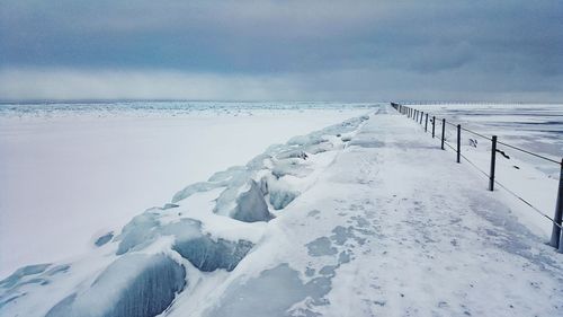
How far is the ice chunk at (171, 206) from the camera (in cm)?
775.8
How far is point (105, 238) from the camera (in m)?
6.887
